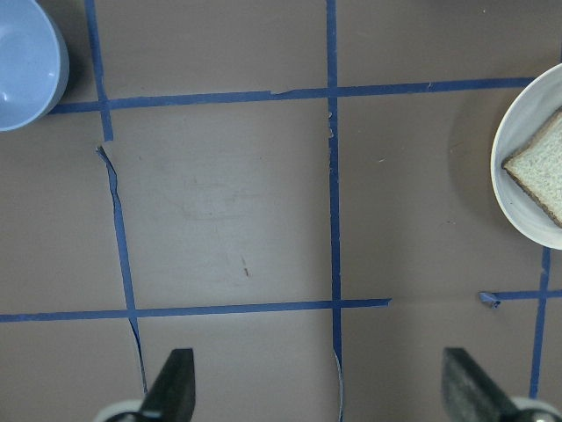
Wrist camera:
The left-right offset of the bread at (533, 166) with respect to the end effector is 24.4 centimeters right.
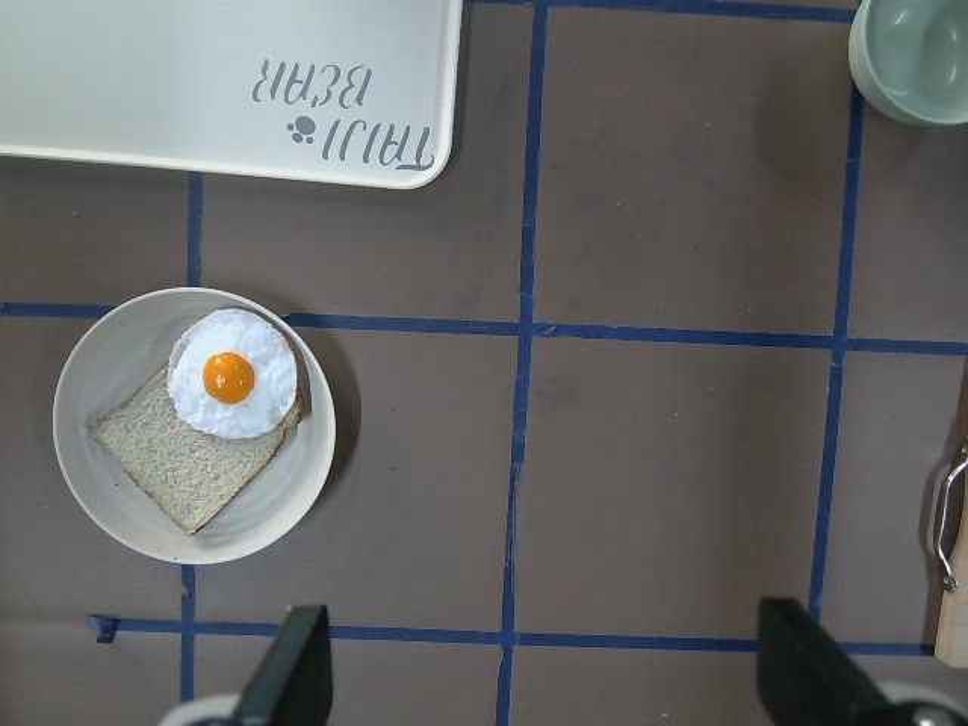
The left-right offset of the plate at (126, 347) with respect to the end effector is 27.3 centimeters left.
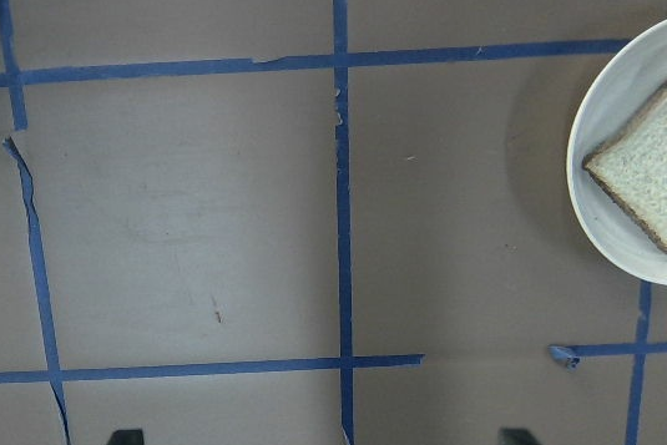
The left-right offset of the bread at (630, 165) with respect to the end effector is 24.6 centimeters right.
